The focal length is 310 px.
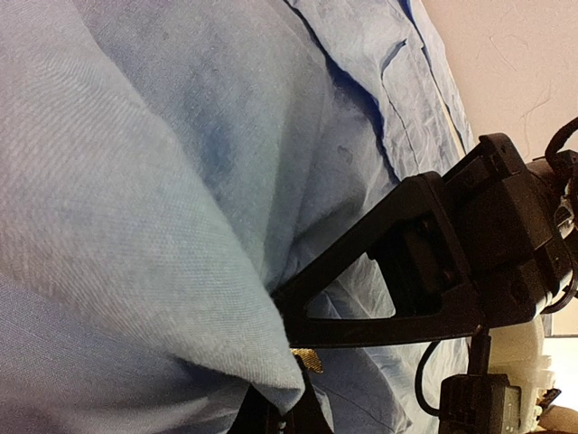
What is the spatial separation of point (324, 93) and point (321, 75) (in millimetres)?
11

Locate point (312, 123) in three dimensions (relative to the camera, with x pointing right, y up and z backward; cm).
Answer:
(1.6, 4.5, -15.4)

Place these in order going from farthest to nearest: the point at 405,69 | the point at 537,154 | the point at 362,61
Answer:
the point at 537,154 → the point at 405,69 → the point at 362,61

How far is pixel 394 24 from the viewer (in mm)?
270

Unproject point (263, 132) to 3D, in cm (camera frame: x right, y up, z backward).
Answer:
(-0.7, 3.3, -12.4)

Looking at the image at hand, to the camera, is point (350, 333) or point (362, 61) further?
point (362, 61)

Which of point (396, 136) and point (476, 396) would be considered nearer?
point (476, 396)

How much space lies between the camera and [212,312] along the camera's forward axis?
0.07m

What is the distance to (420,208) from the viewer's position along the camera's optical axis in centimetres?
10.4

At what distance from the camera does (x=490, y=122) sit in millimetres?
598

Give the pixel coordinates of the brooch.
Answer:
(308, 360)

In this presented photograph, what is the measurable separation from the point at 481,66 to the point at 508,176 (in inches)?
25.14

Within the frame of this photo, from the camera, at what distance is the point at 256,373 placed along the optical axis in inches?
3.01

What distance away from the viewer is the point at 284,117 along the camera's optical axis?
136mm

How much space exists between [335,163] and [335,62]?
0.220 feet

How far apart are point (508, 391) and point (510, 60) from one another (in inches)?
26.87

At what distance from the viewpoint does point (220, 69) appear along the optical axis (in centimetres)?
11.0

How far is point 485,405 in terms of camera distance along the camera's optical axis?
0.09 m
